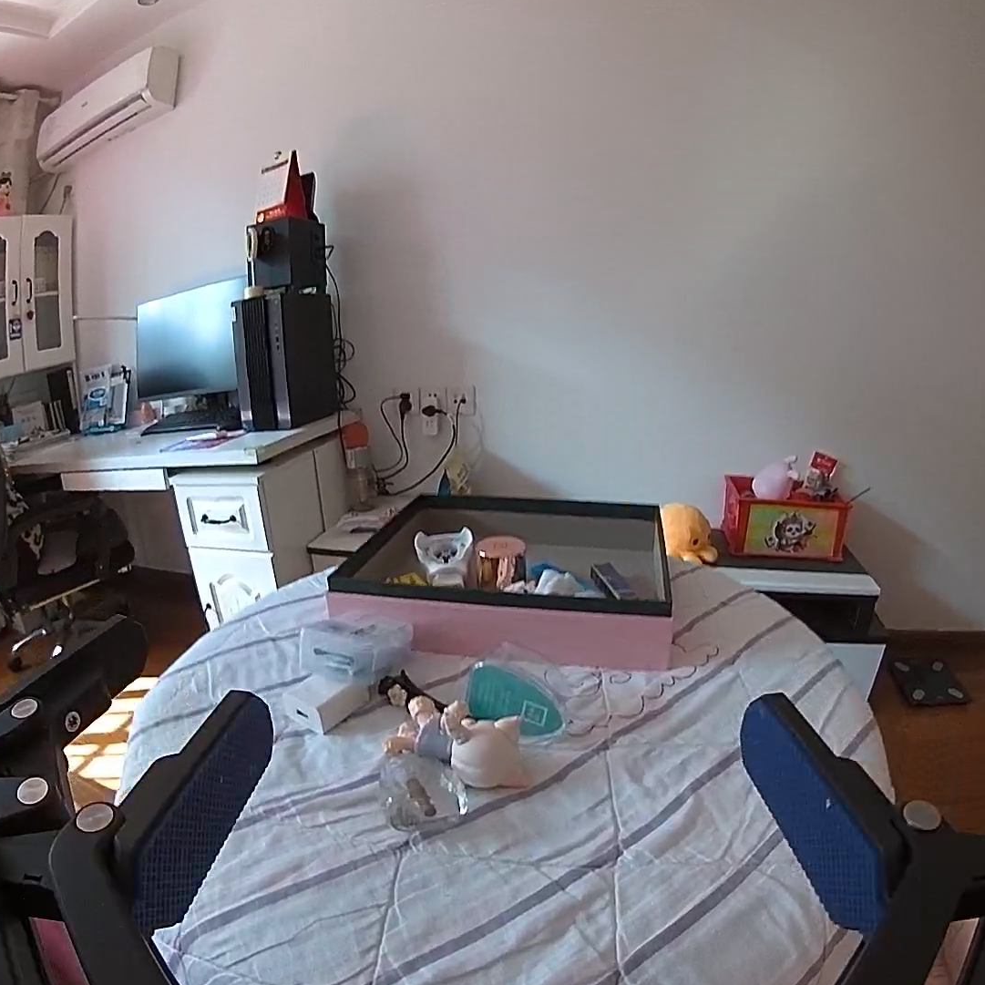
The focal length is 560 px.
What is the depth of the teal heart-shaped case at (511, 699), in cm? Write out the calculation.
Actual size ≈ 6.6 cm
Endpoints: (464, 684), (563, 717)
Apparent size = sqrt((563 - 464)^2 + (717 - 684)^2) = 104 px
Depth = focal length * actual size / apparent size = 560 * 6.6 / 104 = 35.5 cm
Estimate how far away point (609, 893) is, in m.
0.229
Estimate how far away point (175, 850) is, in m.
0.065
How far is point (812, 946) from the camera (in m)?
0.179
